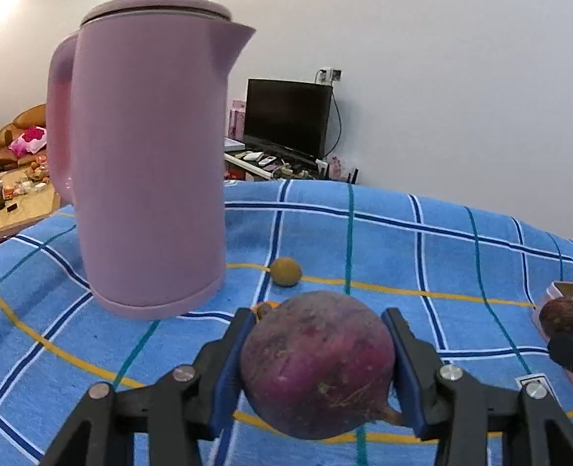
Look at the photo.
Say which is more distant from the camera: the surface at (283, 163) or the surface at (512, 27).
surface at (283, 163)

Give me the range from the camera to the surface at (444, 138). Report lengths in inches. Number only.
49.1

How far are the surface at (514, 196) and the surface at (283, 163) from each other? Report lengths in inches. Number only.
50.9

